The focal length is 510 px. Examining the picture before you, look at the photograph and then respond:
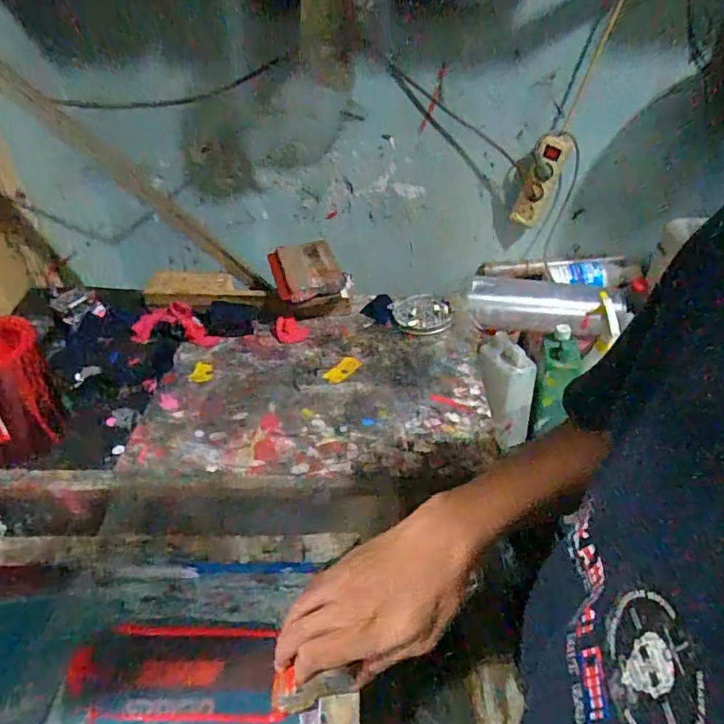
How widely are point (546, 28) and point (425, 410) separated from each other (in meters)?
0.712

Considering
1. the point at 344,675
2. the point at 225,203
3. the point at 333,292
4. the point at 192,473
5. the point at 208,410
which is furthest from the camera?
the point at 225,203

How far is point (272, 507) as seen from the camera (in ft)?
1.850

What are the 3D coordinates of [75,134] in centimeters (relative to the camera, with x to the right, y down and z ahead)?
(-46.7, -37.1, 82.9)

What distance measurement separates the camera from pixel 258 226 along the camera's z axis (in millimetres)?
1107

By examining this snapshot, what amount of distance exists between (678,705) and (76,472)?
600 millimetres

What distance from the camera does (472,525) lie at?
0.378 meters

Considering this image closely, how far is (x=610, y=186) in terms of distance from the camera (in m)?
1.053

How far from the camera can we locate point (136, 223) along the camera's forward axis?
3.470 feet

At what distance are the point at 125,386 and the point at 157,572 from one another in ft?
1.048

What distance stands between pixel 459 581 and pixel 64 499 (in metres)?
0.455

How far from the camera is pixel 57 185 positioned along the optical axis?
91.6cm

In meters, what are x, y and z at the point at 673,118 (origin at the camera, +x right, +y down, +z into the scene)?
(0.611, -0.477, 0.976)

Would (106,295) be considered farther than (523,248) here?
No

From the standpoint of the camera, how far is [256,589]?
1.591 ft

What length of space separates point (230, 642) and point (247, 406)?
0.293m

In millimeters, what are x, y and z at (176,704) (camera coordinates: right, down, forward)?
(-146, 270, 417)

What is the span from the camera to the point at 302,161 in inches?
38.42

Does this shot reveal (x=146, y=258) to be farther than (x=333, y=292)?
Yes

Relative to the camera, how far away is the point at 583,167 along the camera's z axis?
1.019m

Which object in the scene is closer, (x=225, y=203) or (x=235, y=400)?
(x=235, y=400)

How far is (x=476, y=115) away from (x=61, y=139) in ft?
2.390

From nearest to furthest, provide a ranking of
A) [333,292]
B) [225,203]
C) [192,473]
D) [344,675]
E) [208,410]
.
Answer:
[344,675] → [192,473] → [208,410] → [333,292] → [225,203]
